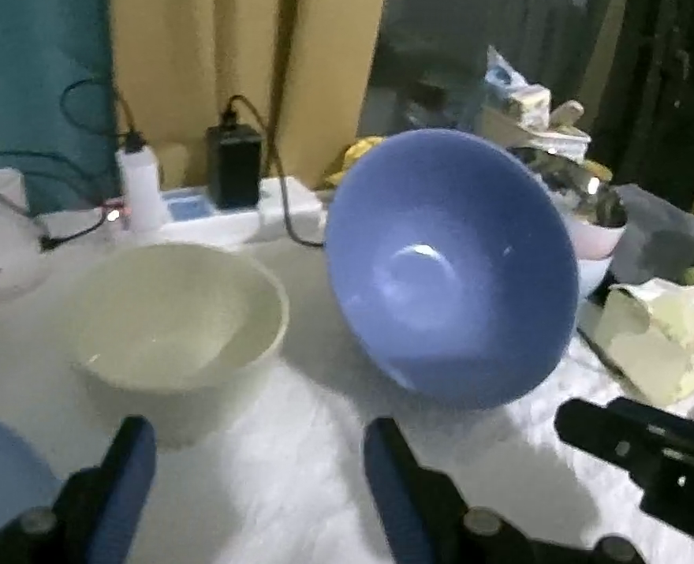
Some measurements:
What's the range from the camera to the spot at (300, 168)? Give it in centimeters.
47.2 cm.
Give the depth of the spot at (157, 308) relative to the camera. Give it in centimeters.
27.9 cm.
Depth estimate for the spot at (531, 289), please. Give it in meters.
0.314 m.
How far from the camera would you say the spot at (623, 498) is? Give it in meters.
0.244 m.
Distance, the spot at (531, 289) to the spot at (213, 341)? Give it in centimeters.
21.3 cm.
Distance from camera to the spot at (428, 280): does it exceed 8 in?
Yep.
